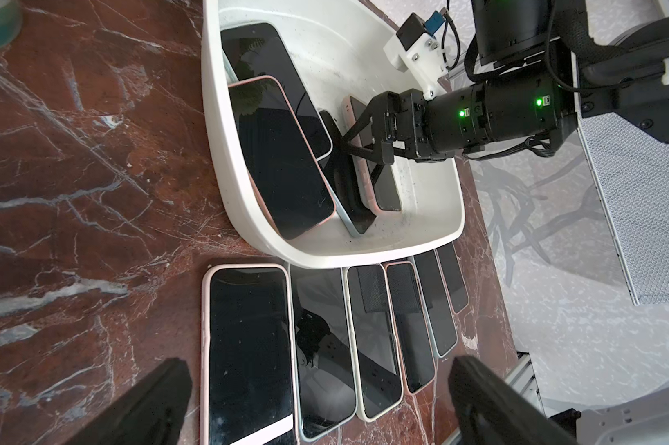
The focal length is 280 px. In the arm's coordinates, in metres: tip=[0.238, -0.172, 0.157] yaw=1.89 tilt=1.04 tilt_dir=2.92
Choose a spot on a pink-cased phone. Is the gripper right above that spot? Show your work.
Pink-cased phone: pixel (251, 265)
Spot straight below the gripper: (186, 348)
Gap right in the picture ≈ 0.040 m
Gap up in the picture ≈ 0.060 m
Picture right, in the arm's axes = (cos(yaw), sin(yaw)) = (cos(1.89), sin(1.89)) = (-0.314, 0.949)
Picture up, in the arm's axes = (-sin(yaw), cos(yaw)) = (-0.949, -0.314)
Move = gap right * picture right + gap up * picture up = 0.040 * (-0.314, 0.949) + 0.060 * (-0.949, -0.314) = (-0.069, 0.019) m
Goal = tip + move = (0.238, -0.172) + (-0.069, 0.019) = (0.169, -0.153) m
Length of the move = sqrt((-0.069)^2 + 0.019^2) = 0.072 m
Lined up (within 0.02 m)? 0.072 >= 0.02, so no
